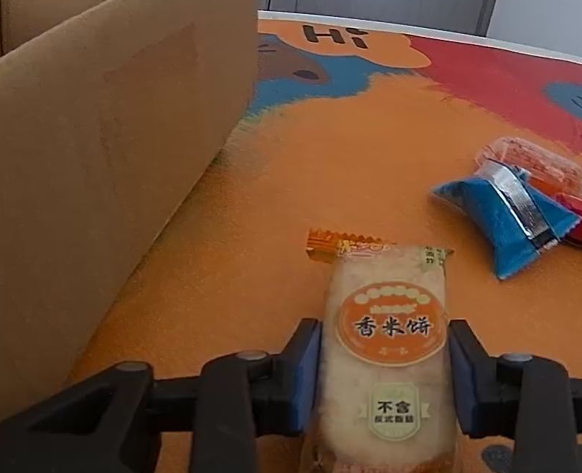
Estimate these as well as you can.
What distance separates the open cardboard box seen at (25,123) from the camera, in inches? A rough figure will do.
Roughly 4in.
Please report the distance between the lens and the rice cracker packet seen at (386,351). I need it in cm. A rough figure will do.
13cm from the camera.
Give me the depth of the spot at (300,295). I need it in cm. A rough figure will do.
19cm from the camera.
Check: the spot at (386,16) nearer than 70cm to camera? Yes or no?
No.
